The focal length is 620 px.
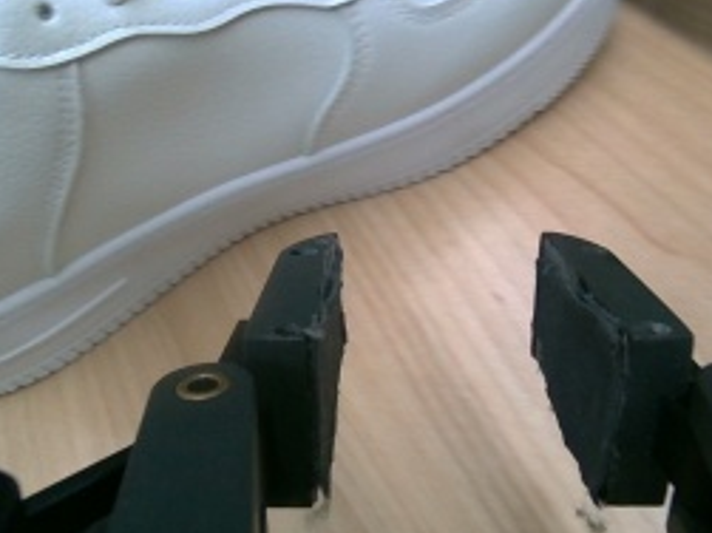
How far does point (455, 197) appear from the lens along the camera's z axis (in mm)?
201

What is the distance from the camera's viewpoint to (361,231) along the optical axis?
0.205 m

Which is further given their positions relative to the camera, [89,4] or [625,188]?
[625,188]

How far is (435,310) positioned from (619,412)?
0.109 meters

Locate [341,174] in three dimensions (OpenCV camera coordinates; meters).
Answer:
(-0.004, -0.029, 0.196)

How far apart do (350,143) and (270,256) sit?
0.049 meters

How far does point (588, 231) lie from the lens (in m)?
0.181

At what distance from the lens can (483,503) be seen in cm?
15.1

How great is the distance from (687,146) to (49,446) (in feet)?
0.720

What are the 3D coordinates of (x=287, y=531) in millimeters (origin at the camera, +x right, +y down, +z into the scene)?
(-17, 68, 161)

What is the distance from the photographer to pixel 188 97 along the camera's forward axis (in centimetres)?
16.0

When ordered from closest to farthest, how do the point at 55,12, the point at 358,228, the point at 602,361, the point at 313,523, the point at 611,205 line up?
1. the point at 602,361
2. the point at 55,12
3. the point at 313,523
4. the point at 611,205
5. the point at 358,228

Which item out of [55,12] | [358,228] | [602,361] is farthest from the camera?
[358,228]

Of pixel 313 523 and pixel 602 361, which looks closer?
pixel 602 361

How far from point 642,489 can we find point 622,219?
119 mm

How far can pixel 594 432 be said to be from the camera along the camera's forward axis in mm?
80

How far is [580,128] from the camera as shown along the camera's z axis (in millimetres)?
201

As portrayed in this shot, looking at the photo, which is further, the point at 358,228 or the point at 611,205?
the point at 358,228

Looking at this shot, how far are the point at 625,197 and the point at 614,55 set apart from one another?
0.209 ft

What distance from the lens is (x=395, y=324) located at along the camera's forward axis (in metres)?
0.183

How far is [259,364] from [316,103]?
4.54 inches

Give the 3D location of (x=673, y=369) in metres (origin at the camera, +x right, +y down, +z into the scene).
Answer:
(0.038, 0.012, 0.071)

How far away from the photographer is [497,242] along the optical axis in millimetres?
188
